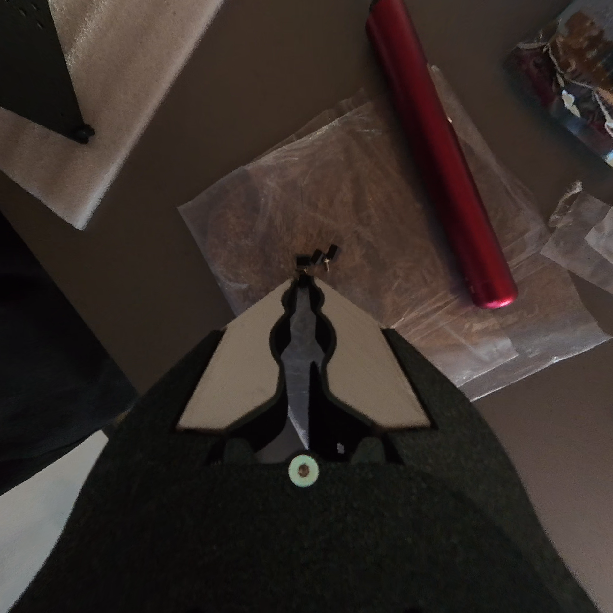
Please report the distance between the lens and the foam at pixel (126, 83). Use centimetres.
15.6 centimetres

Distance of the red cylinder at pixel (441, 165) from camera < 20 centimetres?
yes

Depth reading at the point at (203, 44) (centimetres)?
15.2 centimetres

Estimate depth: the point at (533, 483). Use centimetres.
14.7 centimetres

